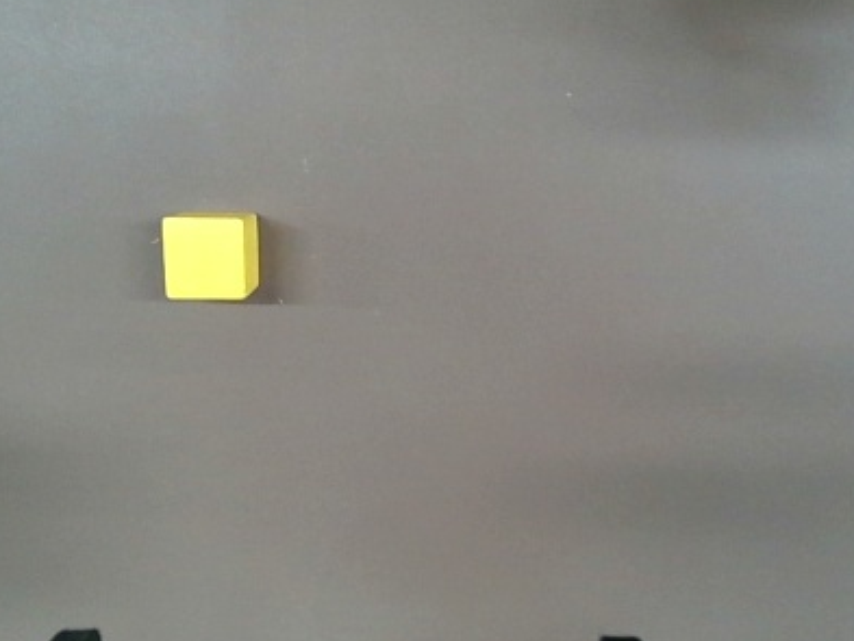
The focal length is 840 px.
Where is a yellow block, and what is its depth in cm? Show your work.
Position in the image: (207, 248)
Edges: (164, 256), (257, 256)
Size in the image = 257 - 164 = 93 px
Physical size ≈ 5.6 cm
Distance from the camera = focal length * physical size / size in the image = 840 * 5.6 / 93 = 50.6 cm
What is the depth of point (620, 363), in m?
0.57
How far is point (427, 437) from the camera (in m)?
0.59
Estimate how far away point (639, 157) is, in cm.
54.3
